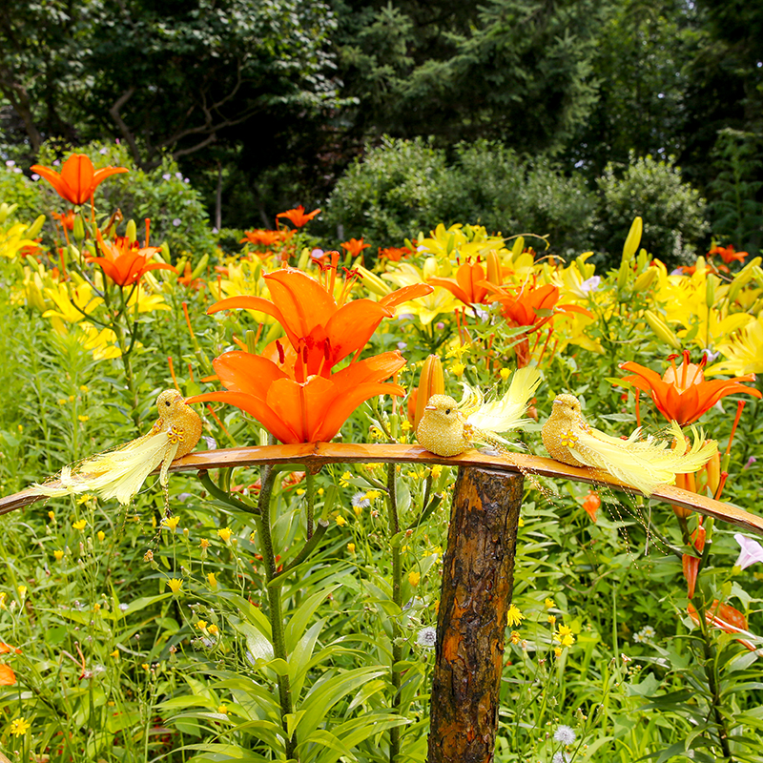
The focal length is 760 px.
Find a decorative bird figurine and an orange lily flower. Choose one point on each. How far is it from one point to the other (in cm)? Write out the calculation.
Decorative bird figurine: at (619, 452), depth ~ 48.7 cm
Orange lily flower: at (319, 318), depth ~ 49.1 cm
Offset in the image plane ~ 21.1 cm
Depth offset = 49.1 - 48.7 = 0.4 cm
Distance = sqrt(offset in the image plane**2 + depth offset**2) = sqrt(21.1**2 + 0.4**2) = 21.1 cm
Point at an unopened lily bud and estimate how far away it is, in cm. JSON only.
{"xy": [428, 385], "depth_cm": 58.2}
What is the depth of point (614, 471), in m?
0.476
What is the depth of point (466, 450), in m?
0.508
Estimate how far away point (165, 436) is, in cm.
49.4
